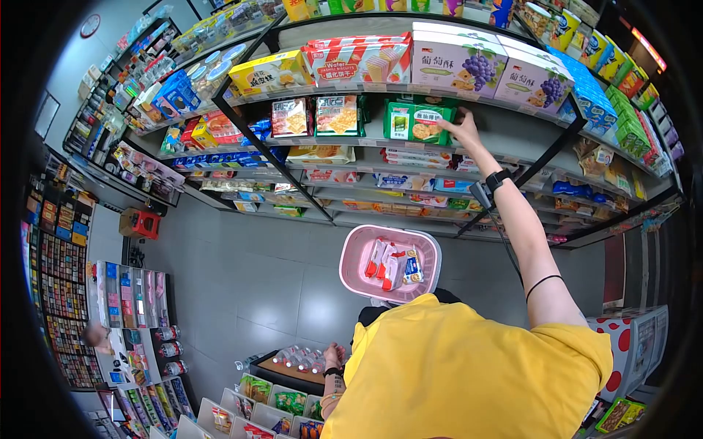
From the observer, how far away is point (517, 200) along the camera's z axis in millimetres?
397

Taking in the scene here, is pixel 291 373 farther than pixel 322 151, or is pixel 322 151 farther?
pixel 291 373

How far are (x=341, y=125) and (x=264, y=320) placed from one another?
1.67 m

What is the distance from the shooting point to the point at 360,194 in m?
1.16

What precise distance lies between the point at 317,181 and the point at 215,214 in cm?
141.9

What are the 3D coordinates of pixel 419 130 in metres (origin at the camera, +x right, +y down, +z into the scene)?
(0.147, -0.228, 0.567)

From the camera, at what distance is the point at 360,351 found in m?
0.45

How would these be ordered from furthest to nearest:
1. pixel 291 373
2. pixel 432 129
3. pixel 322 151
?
pixel 291 373
pixel 322 151
pixel 432 129

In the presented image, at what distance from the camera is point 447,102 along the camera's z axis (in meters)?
0.54

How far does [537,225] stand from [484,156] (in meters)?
0.20

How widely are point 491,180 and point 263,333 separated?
1.87 m

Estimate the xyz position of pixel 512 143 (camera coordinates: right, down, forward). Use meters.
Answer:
(0.498, -0.243, 0.614)

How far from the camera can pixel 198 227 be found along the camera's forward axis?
1.79m

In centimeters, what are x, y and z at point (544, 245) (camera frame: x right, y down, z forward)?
(34.5, 5.9, 32.8)

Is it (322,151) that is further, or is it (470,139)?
(322,151)

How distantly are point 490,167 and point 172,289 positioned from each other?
281.3cm

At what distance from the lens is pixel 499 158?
58.0cm

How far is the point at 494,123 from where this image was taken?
0.64 metres

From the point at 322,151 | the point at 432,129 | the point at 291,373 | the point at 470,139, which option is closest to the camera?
the point at 470,139

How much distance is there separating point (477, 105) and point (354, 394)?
0.88m

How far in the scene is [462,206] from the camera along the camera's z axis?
3.480 ft

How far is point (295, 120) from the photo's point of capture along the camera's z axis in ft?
2.07
